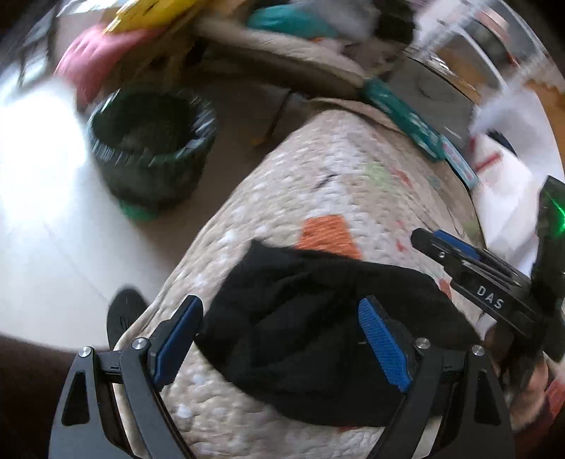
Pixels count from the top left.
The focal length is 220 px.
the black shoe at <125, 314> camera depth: 31.8 cm
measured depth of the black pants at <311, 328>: 14.6 cm
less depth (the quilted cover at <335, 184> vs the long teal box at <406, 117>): the quilted cover
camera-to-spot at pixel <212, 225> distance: 22.9 cm
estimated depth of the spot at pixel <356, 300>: 18.4 cm
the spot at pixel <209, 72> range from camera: 88.7 cm
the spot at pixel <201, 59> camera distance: 90.4 cm
